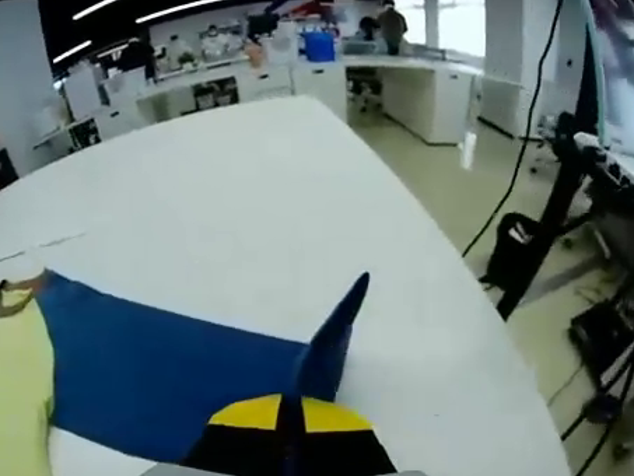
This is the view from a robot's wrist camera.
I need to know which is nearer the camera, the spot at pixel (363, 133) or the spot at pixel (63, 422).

The spot at pixel (63, 422).

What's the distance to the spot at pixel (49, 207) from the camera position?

About 438 millimeters.

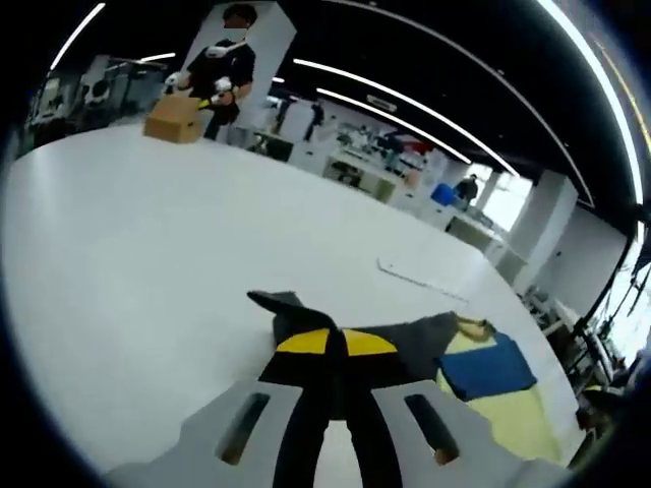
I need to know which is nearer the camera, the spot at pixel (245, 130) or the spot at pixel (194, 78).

The spot at pixel (194, 78).

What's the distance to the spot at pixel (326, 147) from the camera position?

About 2198 millimeters.

